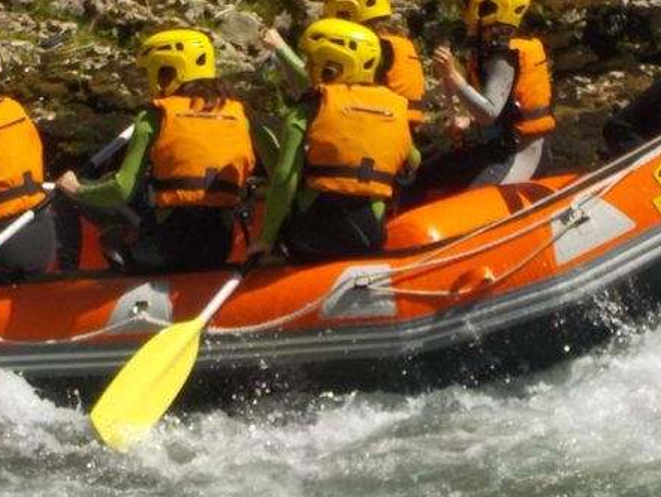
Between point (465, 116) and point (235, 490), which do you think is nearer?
point (235, 490)

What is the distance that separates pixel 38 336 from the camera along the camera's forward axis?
719cm

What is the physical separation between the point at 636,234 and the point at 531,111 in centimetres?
88

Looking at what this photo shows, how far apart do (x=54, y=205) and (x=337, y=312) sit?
4.84 ft

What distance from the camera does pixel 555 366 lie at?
6.90 metres

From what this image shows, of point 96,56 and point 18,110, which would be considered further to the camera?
point 96,56

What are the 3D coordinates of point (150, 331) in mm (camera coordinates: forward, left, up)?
(7004, 678, -312)

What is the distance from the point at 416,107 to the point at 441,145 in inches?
87.6

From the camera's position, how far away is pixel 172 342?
268 inches

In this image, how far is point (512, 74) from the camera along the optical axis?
24.2ft

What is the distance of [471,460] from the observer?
20.6 ft

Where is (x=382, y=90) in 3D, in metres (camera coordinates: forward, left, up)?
(6.88, -0.19, 0.58)

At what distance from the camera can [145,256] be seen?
7.17 m

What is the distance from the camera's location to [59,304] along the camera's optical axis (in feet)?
23.7

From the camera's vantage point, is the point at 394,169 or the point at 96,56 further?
the point at 96,56

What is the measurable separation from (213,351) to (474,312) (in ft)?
3.26

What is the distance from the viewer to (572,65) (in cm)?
1040

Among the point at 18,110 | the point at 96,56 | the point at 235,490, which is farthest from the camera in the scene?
the point at 96,56

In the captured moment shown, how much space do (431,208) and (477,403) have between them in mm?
791

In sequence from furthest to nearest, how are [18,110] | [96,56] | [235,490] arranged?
[96,56] → [18,110] → [235,490]

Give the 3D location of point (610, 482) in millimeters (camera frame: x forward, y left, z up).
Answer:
(5920, -893, -745)

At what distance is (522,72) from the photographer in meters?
7.41

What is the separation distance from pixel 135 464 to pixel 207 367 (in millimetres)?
589
